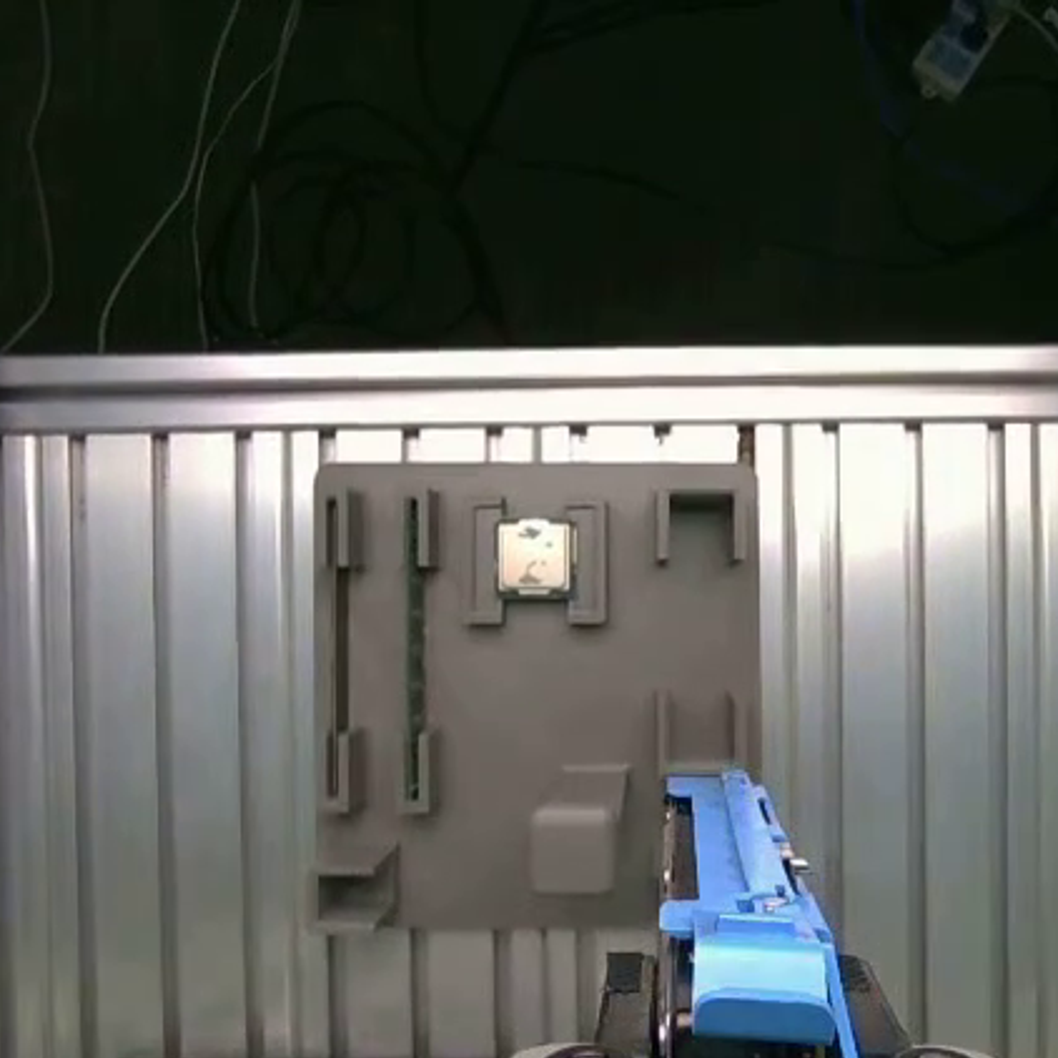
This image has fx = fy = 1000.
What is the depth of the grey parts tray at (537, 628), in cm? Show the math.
Real span ≈ 21.6 cm
Edge pixels: (536, 467), (536, 926)
Span in the image = 926 − 467 = 459 px
Distance from the camera = focal length × real span / span in the image = 1000 × 21.6 / 459 = 47.1 cm
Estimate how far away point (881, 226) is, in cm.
131.8
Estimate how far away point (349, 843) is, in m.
0.46
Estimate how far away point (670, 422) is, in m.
0.47
